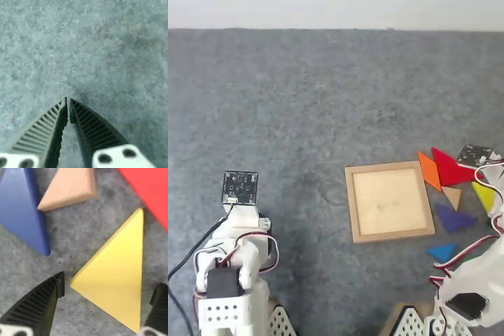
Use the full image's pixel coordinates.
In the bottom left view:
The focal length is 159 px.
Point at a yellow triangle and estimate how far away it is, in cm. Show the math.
Pixel: (117, 269)
Edge pixels: (81, 268), (141, 270)
Size in the image = √((141 − 81)² + (270 − 268)²) = 60 px
Actual size ≈ 4.0 cm
Depth = focal length × actual size ÷ size in the image = 159 × 4.0 ÷ 60 = 10.6 cm
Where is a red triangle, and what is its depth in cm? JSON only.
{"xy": [156, 193], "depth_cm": 8.6}
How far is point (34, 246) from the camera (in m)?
0.106
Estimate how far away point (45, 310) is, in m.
0.089
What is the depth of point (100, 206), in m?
0.099
